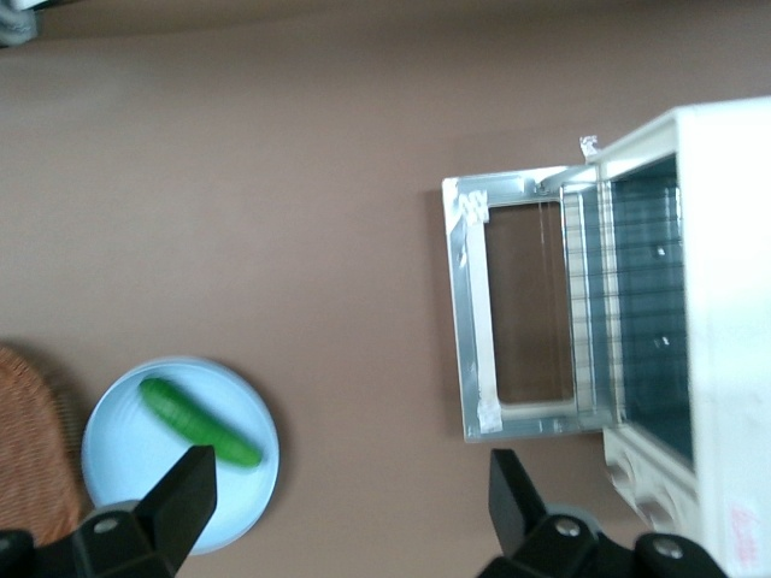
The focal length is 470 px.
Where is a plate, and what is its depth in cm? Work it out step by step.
Location: (133, 448)
Edges: (96, 405), (272, 491)
Apparent size = √((272 − 96)² + (491 − 405)²) = 196 px
Actual size ≈ 22.6 cm
Distance from the camera = focal length × actual size ÷ apparent size = 470 × 22.6 ÷ 196 = 54.2 cm
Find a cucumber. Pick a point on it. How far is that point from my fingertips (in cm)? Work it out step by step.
Where the fingertips would meet: at (361, 449), depth ≈ 15.5 cm
Cucumber: at (177, 410), depth ≈ 51.3 cm
Forward = object depth − fingertip depth = 51.3 − 15.5 = 35.8 cm
Right of the fingertips ≈ -22.7 cm
Down from the fingertips ≈ 8.1 cm
Distance = √(forward² + right² + down²) = √(35.8² + (-22.7)² + 8.1²) = 43.2 cm
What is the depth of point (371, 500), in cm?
55.9
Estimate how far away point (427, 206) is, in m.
0.541
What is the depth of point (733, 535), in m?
0.342
